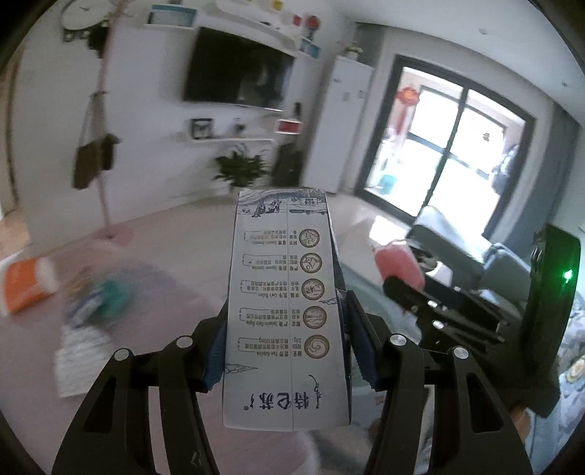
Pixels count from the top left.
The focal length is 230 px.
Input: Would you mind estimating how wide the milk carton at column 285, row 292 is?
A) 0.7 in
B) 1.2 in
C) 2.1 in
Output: C
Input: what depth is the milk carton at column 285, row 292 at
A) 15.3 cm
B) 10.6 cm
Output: B
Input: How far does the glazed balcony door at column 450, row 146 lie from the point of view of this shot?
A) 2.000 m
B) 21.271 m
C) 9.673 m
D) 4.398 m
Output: A
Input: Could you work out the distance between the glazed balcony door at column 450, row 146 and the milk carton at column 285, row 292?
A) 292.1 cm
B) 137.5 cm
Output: A
